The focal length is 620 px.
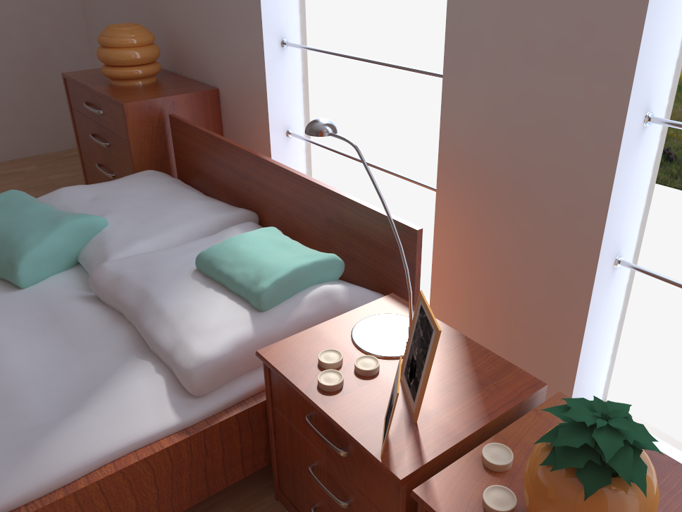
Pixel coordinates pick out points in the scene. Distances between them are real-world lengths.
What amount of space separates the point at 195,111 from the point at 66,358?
1.40 metres

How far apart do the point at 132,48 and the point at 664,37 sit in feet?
6.94

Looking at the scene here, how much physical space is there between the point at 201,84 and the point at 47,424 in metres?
1.79

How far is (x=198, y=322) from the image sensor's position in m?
1.44

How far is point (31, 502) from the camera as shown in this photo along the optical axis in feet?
3.71

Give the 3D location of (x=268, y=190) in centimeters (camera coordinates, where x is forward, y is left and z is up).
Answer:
(201, 23, 21)

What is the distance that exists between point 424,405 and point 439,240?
76 centimetres

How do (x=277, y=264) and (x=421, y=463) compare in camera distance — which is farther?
(x=277, y=264)

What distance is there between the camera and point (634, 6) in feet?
3.87

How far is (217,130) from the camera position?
2.70 meters

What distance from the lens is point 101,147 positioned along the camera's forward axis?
2.84m

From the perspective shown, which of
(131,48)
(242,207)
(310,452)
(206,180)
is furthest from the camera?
(131,48)

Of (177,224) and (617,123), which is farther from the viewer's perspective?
(177,224)

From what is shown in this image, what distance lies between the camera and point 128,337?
1.54 meters

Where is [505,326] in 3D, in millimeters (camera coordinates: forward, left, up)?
(1692, -447, -190)

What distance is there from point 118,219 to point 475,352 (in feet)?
4.19

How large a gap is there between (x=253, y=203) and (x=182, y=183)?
1.28ft

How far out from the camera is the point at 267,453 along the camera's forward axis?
1.43 m

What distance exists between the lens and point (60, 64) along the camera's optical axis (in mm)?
3791

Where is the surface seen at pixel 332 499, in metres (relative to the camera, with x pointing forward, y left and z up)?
(1.24, 0.02, -0.48)

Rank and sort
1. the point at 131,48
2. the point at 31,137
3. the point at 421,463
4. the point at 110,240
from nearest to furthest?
the point at 421,463 → the point at 110,240 → the point at 131,48 → the point at 31,137

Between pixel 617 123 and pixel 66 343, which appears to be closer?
pixel 617 123

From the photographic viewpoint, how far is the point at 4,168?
144 inches
